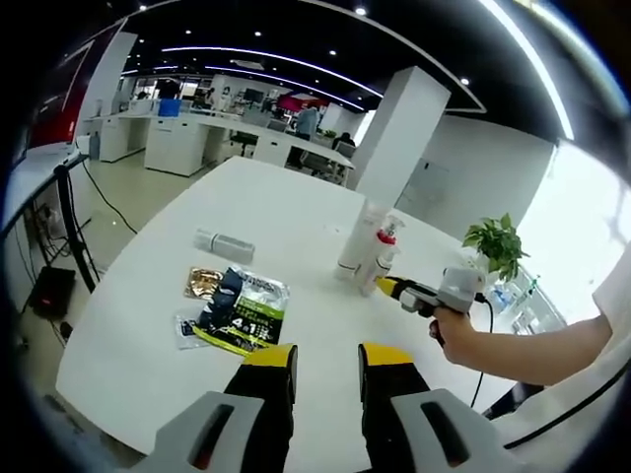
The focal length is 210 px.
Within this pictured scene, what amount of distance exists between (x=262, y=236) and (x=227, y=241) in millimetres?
109

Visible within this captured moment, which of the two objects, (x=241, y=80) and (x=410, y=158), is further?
(x=241, y=80)

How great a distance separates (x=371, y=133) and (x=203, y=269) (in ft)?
10.064

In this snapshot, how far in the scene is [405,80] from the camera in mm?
1964

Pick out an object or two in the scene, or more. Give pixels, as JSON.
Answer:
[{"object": "counter", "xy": [325, 187]}]

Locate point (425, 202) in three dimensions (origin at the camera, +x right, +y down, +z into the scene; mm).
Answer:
(1648, -772, 3076)

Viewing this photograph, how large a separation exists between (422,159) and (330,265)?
12.089 ft

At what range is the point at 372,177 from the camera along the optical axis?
106.49 inches

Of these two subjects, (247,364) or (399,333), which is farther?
(399,333)

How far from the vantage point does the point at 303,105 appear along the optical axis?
160.96 inches

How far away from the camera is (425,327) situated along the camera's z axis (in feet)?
1.356

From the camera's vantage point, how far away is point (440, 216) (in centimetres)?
274.8

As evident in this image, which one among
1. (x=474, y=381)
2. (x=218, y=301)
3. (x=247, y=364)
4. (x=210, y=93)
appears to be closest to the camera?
(x=247, y=364)

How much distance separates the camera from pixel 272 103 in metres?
4.193

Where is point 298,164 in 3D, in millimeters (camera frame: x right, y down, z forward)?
(-454, -1466, 3347)

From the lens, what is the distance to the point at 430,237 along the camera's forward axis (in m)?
1.064

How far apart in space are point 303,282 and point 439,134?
393.1 centimetres

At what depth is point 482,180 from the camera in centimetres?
209.6
